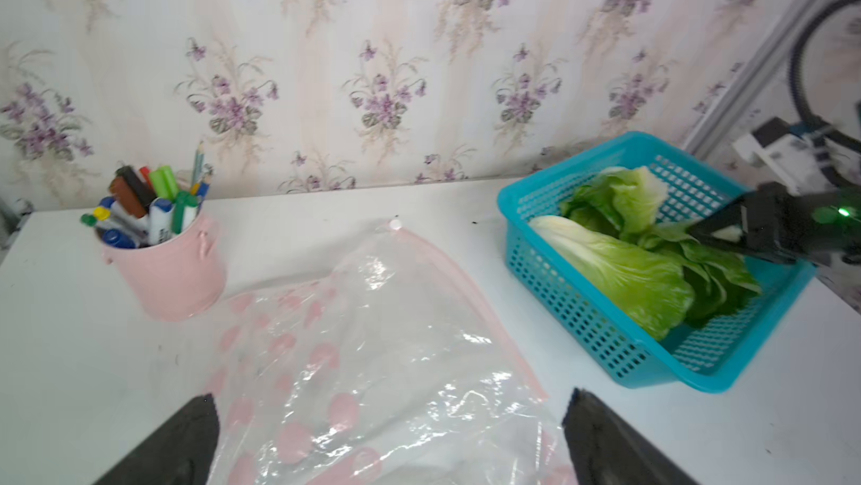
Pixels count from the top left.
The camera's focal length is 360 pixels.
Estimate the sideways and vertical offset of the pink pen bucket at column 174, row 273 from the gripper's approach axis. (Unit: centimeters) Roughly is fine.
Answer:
It's 21 cm left and 12 cm down in the gripper's frame.
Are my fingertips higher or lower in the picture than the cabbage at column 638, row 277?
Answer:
In the picture, the fingertips appear lower than the cabbage at column 638, row 277.
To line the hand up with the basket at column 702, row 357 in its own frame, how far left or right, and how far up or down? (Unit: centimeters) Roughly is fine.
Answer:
To center the basket at column 702, row 357 on the tool axis, the gripper moves 30 cm right and 19 cm down.
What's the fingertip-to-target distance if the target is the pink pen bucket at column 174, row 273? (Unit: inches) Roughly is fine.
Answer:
Around 13 in, I'd say.
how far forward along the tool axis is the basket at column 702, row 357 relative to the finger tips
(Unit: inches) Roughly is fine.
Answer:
Around 7 in to go.
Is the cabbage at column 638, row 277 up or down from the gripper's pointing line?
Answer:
In gripper coordinates, the vertical direction toward the cabbage at column 638, row 277 is down.
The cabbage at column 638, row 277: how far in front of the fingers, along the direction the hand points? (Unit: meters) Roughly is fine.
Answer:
Still 0.25 m.
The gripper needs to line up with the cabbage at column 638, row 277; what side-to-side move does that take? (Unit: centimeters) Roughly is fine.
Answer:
About 26 cm right.
